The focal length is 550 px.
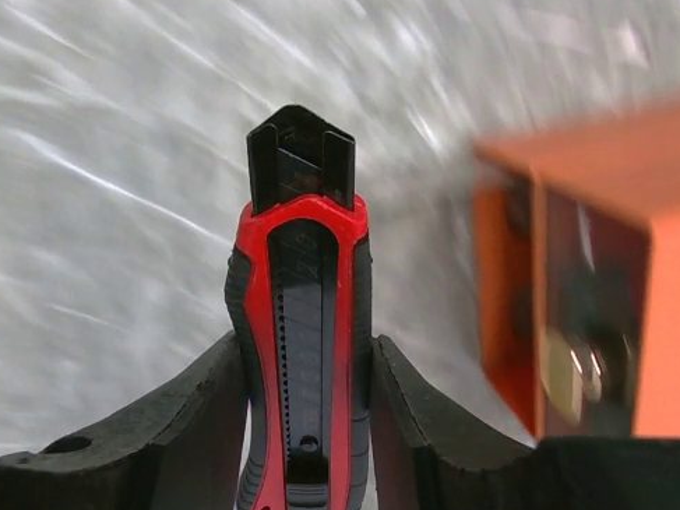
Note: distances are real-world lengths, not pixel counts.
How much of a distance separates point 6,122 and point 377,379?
0.793 ft

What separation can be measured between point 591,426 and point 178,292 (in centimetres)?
22.4

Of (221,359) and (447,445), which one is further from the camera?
(221,359)

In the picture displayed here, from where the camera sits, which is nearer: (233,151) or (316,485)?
(316,485)

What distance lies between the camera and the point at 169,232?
298 millimetres

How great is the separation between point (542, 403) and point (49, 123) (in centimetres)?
29.2

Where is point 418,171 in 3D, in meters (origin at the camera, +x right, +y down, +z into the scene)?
(0.044, -0.048, 0.316)

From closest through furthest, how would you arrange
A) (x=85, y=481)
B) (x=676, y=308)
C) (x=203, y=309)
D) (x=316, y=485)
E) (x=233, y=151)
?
(x=85, y=481) → (x=316, y=485) → (x=676, y=308) → (x=233, y=151) → (x=203, y=309)

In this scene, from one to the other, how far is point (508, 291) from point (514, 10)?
16.4 centimetres

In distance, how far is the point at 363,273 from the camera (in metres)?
0.12

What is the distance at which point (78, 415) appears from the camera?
0.33 m

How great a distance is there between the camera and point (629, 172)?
0.24 meters

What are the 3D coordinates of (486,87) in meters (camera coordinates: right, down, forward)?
(0.081, -0.092, 0.307)

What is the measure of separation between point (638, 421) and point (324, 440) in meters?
0.14

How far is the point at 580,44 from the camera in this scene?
12.17 inches

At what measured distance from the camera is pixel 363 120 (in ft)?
0.98

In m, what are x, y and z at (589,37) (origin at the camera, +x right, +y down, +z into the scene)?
(0.138, -0.120, 0.309)

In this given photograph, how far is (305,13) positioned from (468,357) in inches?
9.36

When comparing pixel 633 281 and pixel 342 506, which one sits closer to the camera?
pixel 342 506

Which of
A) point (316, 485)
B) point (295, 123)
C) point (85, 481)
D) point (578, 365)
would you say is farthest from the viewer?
point (578, 365)

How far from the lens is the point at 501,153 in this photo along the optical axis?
0.30 metres

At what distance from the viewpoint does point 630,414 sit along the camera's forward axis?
0.22m

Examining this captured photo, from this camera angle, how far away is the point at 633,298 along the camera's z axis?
0.669 feet
